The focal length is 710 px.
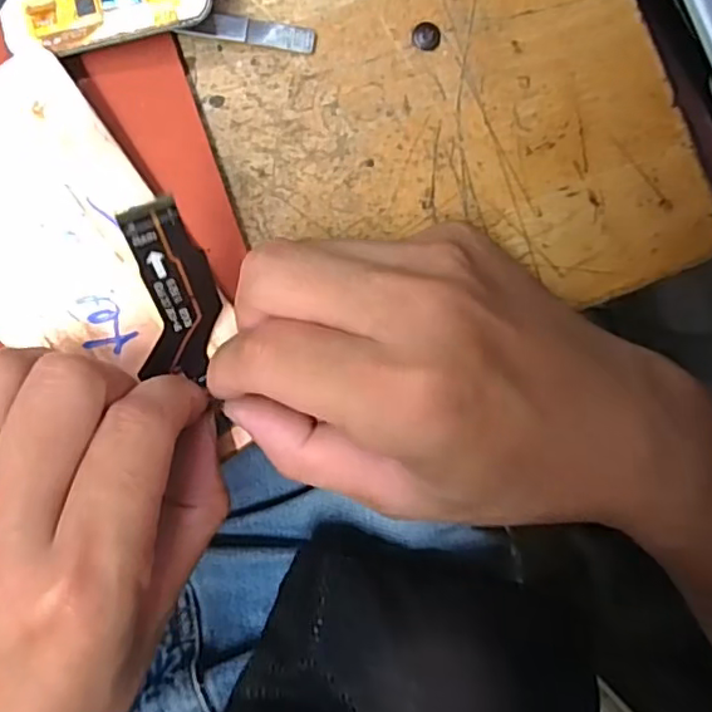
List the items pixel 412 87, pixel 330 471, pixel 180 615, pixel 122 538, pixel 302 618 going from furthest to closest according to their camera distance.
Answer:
pixel 180 615 → pixel 302 618 → pixel 412 87 → pixel 330 471 → pixel 122 538

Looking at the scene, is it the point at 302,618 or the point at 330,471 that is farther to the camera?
the point at 302,618

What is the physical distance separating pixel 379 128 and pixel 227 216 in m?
0.065

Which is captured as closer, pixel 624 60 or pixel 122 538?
pixel 122 538

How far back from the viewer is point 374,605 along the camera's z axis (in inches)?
14.64

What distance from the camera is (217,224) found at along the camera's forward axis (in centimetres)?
24.3

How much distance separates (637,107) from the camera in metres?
0.267

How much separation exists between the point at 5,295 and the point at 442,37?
18.2cm

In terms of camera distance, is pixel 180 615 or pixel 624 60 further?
pixel 180 615

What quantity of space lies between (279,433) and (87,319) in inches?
3.03

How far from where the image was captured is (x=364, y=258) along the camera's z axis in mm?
203

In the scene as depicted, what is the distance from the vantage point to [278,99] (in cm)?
24.9

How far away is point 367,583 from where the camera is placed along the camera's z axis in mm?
378

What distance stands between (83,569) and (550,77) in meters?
0.227

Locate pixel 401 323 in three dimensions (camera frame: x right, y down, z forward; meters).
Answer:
(0.012, -0.009, 0.188)

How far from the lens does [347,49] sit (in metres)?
0.250

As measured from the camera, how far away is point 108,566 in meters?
0.176

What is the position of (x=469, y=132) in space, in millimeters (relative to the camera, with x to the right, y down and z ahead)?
(42, -84, 260)

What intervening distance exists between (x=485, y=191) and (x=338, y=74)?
70 mm

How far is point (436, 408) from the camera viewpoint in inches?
7.11

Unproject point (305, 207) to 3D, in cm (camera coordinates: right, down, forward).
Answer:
(-1.8, -5.5, 25.3)

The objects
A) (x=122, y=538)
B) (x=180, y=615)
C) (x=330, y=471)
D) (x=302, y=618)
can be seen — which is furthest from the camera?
(x=180, y=615)

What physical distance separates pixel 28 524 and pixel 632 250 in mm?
223
